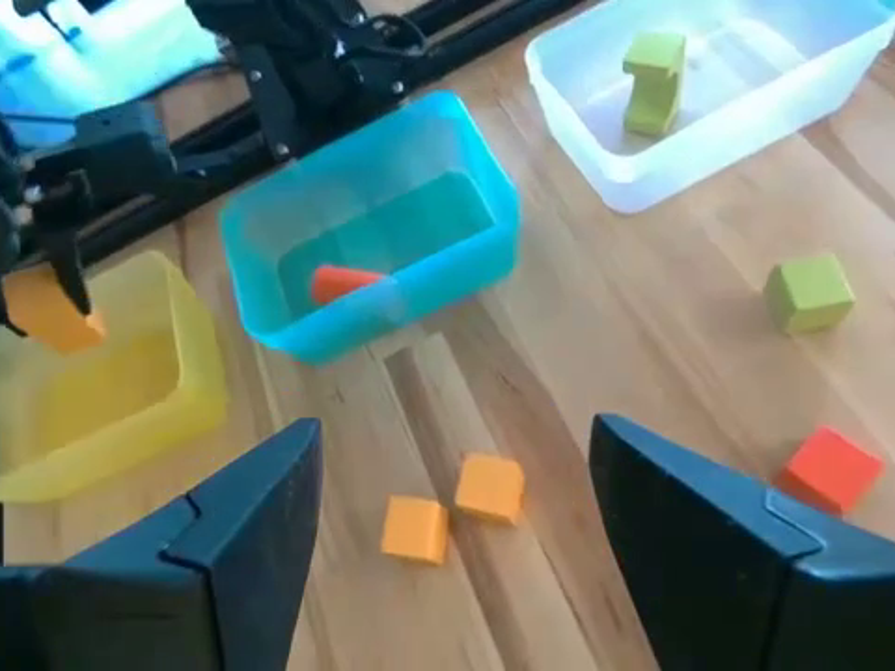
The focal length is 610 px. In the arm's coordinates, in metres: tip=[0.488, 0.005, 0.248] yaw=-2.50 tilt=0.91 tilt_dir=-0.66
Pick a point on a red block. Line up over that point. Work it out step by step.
Red block: at (830, 472)
Spot straight below the gripper: (579, 592)
Offset right in the image: about 0.124 m
Offset up in the image: about 0.045 m
Image right, in the arm's axes = (cos(yaw), sin(yaw)) = (cos(-2.50), sin(-2.50)) = (-0.801, -0.598)
Image up, in the arm's axes = (-sin(yaw), cos(yaw)) = (0.598, -0.801)
Move = offset right * image right + offset up * image up = 0.124 * (-0.801, -0.598) + 0.045 * (0.598, -0.801) = (-0.072, -0.110) m
Goal = tip + move = (0.488, 0.005) + (-0.072, -0.110) = (0.416, -0.105) m
Distance to move = sqrt((-0.072)^2 + (-0.110)^2) = 0.131 m
Lined up to begin with (within 0.02 m)? 0.131 >= 0.02, so no
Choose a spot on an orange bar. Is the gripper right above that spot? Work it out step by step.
Orange bar: at (338, 280)
Spot straight below the gripper: (579, 592)
Offset right in the image: about -0.133 m
Offset up in the image: about 0.199 m
Image right, in the arm's axes = (cos(yaw), sin(yaw)) = (cos(-2.50), sin(-2.50)) = (-0.801, -0.598)
Image up, in the arm's axes = (-sin(yaw), cos(yaw)) = (0.598, -0.801)
Move = offset right * image right + offset up * image up = -0.133 * (-0.801, -0.598) + 0.199 * (0.598, -0.801) = (0.226, -0.080) m
Goal = tip + move = (0.488, 0.005) + (0.226, -0.080) = (0.714, -0.075) m
Distance to move = sqrt(0.226^2 + (-0.080)^2) = 0.240 m
Lined up (within 0.02 m)? 0.240 >= 0.02, so no
